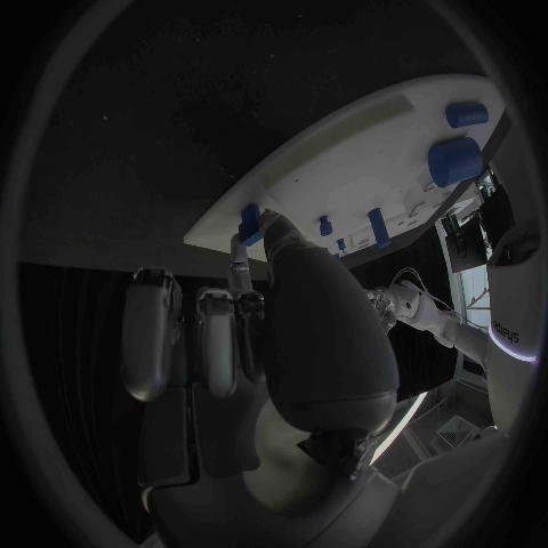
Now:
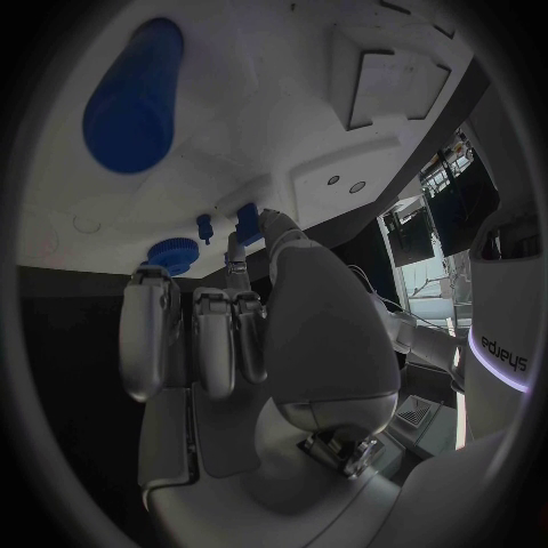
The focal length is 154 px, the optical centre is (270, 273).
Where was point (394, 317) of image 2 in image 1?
[441, 314]
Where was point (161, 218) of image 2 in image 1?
[327, 239]
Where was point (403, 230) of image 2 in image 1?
[460, 233]
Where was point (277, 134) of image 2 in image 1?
[383, 214]
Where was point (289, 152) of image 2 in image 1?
[385, 217]
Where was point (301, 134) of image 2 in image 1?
[391, 212]
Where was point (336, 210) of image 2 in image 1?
[400, 232]
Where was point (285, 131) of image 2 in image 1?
[386, 213]
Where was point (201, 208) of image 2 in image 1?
[344, 236]
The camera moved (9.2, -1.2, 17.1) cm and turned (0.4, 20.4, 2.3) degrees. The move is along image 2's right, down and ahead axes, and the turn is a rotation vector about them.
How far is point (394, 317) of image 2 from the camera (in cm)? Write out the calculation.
Same point in image 1: (441, 314)
Lens distortion: too large to triangulate
Depth ≈ 39.4 cm
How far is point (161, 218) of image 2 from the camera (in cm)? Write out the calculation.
Same point in image 1: (327, 239)
Lens distortion: too large to triangulate
Depth ≈ 10.5 cm
